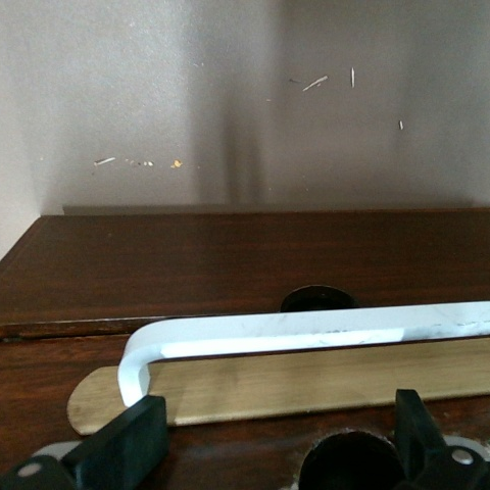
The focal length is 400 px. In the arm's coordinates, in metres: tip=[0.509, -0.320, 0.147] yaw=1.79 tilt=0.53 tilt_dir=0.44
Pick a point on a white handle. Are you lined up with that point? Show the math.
White handle: at (271, 332)
Spot straight below the gripper: (262, 216)
Offset right in the image ≈ -0.001 m
Offset up in the image ≈ 0.043 m (measured parallel to the ground, though from here the point appears below the landing spot)
Image right, in the arm's axes = (cos(yaw), sin(yaw)) = (cos(1.79), sin(1.79)) = (-0.217, 0.976)
Image up, in the arm's axes = (-sin(yaw), cos(yaw)) = (-0.976, -0.217)
Move = offset right · image right + offset up · image up = -0.001 · (-0.217, 0.976) + 0.043 · (-0.976, -0.217) = (-0.042, -0.010) m
Target = tip + move = (0.509, -0.320) + (-0.042, -0.010) = (0.467, -0.330) m
Distance to move = √((-0.042)² + (-0.010)²) = 0.043 m
Lined up (within 0.02 m)? 0.043 ≥ 0.02, so no
